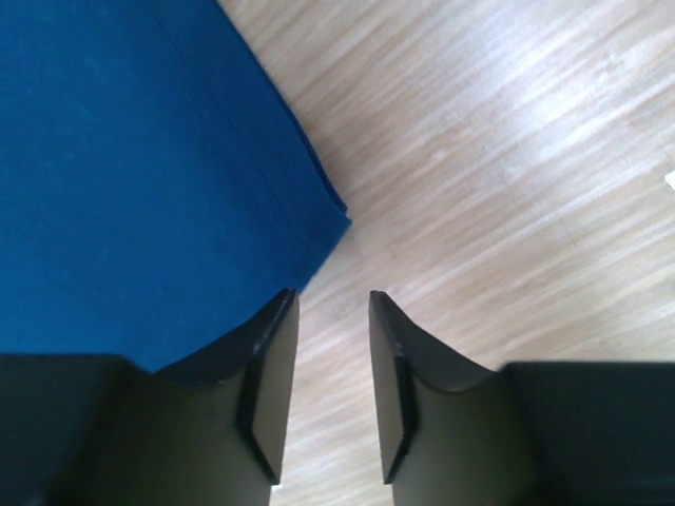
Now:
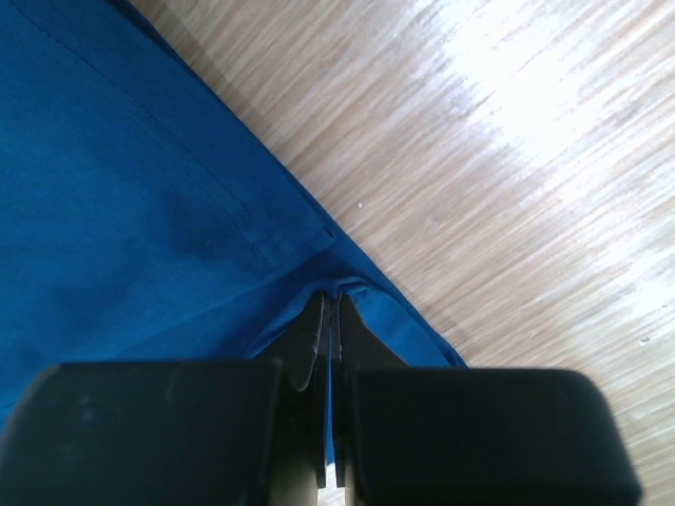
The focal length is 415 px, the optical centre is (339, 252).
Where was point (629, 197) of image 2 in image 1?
out of view
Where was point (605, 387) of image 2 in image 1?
[456, 96]
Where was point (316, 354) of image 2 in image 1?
on the gripper
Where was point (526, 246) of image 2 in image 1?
out of view
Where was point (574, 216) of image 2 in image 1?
out of view
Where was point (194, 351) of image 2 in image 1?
out of view
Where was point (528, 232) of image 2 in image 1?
out of view
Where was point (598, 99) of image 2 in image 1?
out of view
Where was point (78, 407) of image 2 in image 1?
on the gripper
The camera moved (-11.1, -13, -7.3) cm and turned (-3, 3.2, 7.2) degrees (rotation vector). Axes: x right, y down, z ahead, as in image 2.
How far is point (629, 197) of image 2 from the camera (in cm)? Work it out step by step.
Match in image 1: out of view, so can't triangulate
Depth by eye ≈ 15.3 cm
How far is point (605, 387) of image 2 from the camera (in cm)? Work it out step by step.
Match in image 1: (456, 96)
Lens distortion: small
Corrected for the turn = (456, 96) rotated by (3, -3.2, -7.2) degrees = (412, 61)
Disparity in y = 61 − 387 = -326 px
Pixels from centre = 61 − 252 = -191 px
Depth = (focal length × move down − pixels from centre × move ahead) ÷ disparity = (415 × (-13) − (-191) × (-7.3)) ÷ (-326) = (-5395 − 1394.3) ÷ (-326) = -6789.3 ÷ (-326) = 20.8 cm
